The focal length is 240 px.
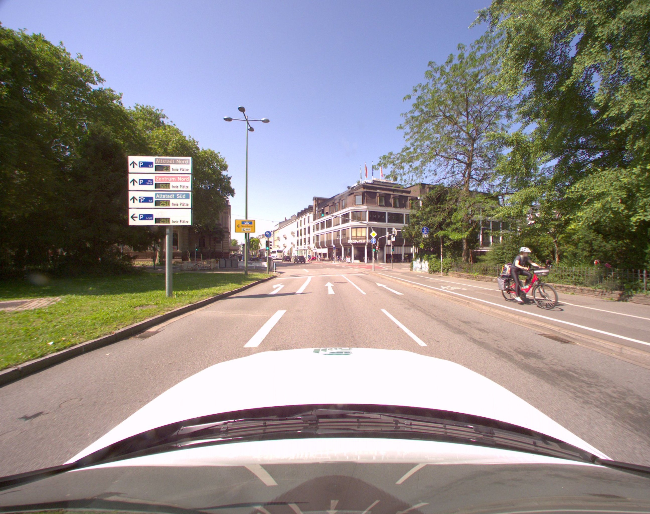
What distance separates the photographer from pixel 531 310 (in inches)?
255

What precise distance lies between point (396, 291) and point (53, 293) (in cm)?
1319

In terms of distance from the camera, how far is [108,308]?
6.42m

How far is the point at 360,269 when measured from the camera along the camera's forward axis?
31346 mm

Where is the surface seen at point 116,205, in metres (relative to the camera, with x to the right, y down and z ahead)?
(-10.79, -2.47, 12.32)

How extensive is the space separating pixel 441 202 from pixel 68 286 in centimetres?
2327

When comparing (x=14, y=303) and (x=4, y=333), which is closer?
(x=4, y=333)

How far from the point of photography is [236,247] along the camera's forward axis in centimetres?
7827

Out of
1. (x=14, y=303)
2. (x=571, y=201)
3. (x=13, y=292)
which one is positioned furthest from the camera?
(x=571, y=201)

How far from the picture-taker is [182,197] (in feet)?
28.1

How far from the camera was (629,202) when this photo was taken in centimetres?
680

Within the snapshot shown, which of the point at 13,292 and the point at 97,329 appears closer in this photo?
the point at 97,329

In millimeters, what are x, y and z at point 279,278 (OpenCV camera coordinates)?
(-3846, 1764, 18871)

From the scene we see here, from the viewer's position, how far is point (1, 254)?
42.0 feet

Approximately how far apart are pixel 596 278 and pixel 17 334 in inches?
612

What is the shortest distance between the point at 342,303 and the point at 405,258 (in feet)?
168

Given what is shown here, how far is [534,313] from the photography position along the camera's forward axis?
615 centimetres

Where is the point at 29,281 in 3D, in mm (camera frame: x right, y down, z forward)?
(-13865, 1203, 11259)

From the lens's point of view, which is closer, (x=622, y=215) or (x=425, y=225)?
(x=622, y=215)

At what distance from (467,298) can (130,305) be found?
10.6 m

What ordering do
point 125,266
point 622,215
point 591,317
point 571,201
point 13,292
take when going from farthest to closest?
point 125,266 > point 571,201 > point 13,292 > point 622,215 > point 591,317

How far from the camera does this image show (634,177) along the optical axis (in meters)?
6.56

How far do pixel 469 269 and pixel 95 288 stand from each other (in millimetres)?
20093
